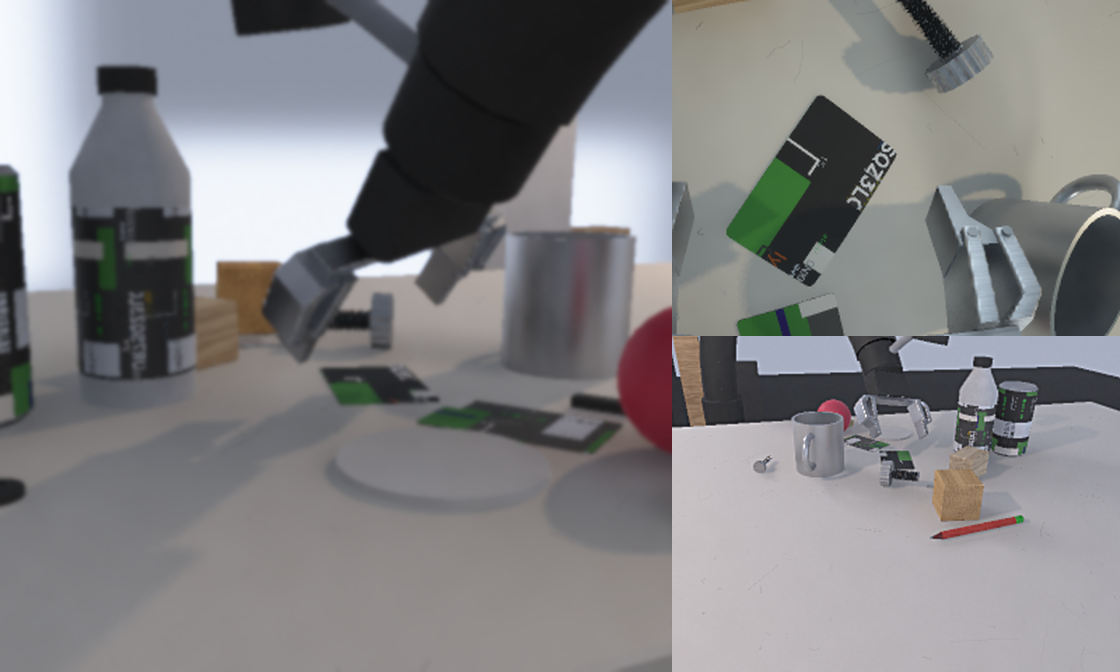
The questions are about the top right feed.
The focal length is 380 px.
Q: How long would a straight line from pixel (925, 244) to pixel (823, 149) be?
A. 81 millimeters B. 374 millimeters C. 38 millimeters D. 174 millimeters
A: A.
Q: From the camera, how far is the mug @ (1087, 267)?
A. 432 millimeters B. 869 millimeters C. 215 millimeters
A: C.
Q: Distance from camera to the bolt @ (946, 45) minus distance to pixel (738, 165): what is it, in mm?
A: 27 millimeters
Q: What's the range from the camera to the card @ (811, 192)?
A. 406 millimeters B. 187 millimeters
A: B.
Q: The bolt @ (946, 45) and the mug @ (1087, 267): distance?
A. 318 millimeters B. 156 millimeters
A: B.
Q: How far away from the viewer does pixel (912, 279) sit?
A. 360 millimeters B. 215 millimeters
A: B.
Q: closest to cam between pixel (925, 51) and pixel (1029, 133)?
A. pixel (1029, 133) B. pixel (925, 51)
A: B.
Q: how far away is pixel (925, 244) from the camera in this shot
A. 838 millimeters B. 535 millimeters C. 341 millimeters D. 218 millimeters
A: D.
